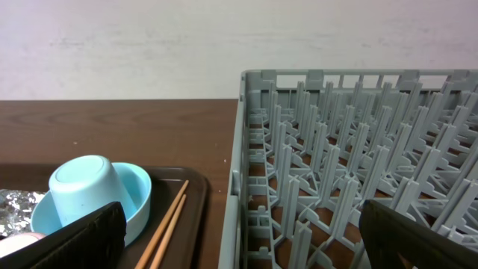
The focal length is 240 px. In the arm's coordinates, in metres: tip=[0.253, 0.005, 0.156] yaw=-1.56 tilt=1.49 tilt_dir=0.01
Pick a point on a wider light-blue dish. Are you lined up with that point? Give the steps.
Wider light-blue dish: at (134, 198)
Where the gripper would land if lowered straight down: below the picture
Offset right in the picture ≈ -0.135 m
Offset up in the picture ≈ 0.160 m
Picture right, in the arm's axes = (cos(yaw), sin(yaw)) = (cos(-1.56), sin(-1.56)) = (0.011, -1.000)
Picture up, in the arm's axes = (-sin(yaw), cos(yaw)) = (1.000, 0.011)
Move = offset right × picture right + offset up × picture up = -0.135 × (0.011, -1.000) + 0.160 × (1.000, 0.011) = (0.159, 0.137) m
New position = tip + move = (0.253, 0.005) + (0.159, 0.137) = (0.412, 0.142) m
Length of the move = √(0.159² + 0.137²) = 0.210 m
Lined up (within 0.02 m)? 0.210 ≥ 0.02, so no
